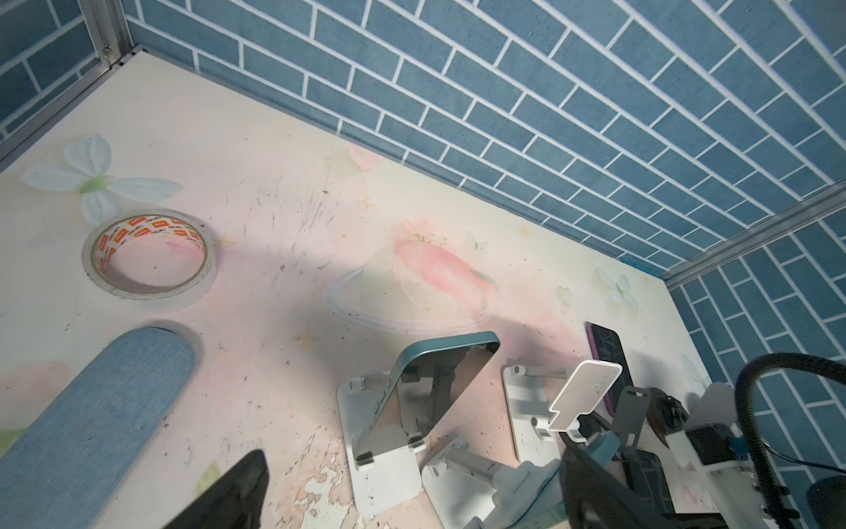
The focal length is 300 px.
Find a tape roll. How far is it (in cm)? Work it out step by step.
Pixel: (139, 223)
Endpoints: (148, 209), (148, 309)
Size in pixels = 309 - 209 = 100 px
Physical size ~ 9.6 cm
Depth = focal length * physical size / size in pixels = 300 * 9.6 / 100 = 28.8 cm
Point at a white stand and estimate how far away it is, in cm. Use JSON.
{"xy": [539, 417], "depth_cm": 33.6}
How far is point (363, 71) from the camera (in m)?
0.450
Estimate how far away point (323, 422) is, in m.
0.286
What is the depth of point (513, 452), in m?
0.355
